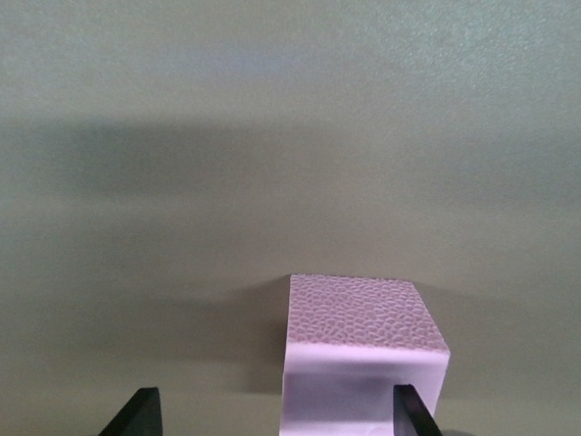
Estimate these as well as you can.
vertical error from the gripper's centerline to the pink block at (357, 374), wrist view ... 1.8 centimeters up
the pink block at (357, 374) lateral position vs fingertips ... 3.0 centimeters to the right
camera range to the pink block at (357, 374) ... 13.8 centimeters
